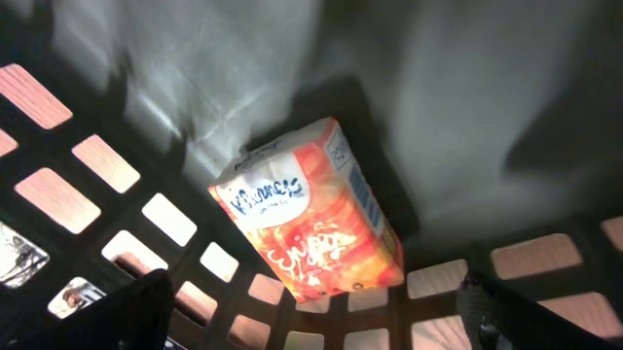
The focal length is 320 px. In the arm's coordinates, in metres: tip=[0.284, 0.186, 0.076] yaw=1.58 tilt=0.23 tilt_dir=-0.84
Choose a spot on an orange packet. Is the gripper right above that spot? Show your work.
Orange packet: at (307, 219)
Where the gripper would land: (324, 222)
Gap right in the picture: about -0.007 m
Gap up in the picture: about 0.001 m
Picture right, in the arm's axes = (cos(yaw), sin(yaw)) = (cos(1.58), sin(1.58)) = (-0.009, 1.000)
Picture up, in the arm's axes = (-sin(yaw), cos(yaw)) = (-1.000, -0.009)
Move = gap right * picture right + gap up * picture up = -0.007 * (-0.009, 1.000) + 0.001 * (-1.000, -0.009) = (-0.001, -0.007) m
New position = tip + move = (0.284, 0.186) + (-0.001, -0.007) = (0.283, 0.179) m
Distance to move = sqrt((-0.001)^2 + (-0.007)^2) = 0.007 m
Lined up (within 0.02 m)? 0.007 < 0.02, so yes
